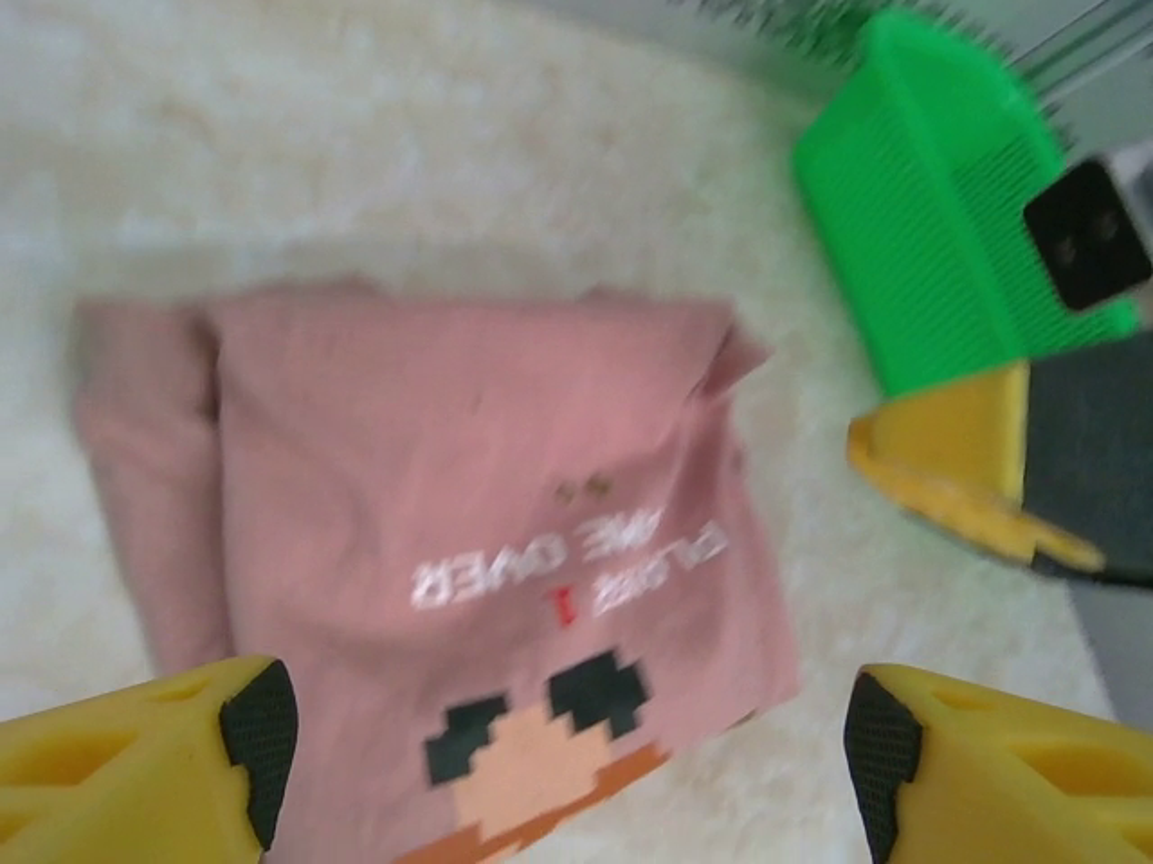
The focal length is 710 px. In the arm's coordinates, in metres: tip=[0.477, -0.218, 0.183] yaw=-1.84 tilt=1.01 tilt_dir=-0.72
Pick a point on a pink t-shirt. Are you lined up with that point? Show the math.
Pink t-shirt: pixel (471, 522)
Spot straight below the gripper: (257, 722)
Gap right in the image ≈ 0.049 m
Gap up in the image ≈ 0.064 m
Image right, in the arm's axes = (cos(yaw), sin(yaw)) = (cos(-1.84), sin(-1.84)) = (-0.266, -0.964)
Image up, in the arm's axes = (-sin(yaw), cos(yaw)) = (0.964, -0.266)
Move = gap right × image right + gap up × image up = 0.049 × (-0.266, -0.964) + 0.064 × (0.964, -0.266) = (0.049, -0.064) m
Goal = tip + move = (0.477, -0.218) + (0.049, -0.064) = (0.526, -0.282) m
Distance to move = √(0.049² + (-0.064)²) = 0.081 m
Lined up (within 0.02 m)? 0.081 ≥ 0.02, so no
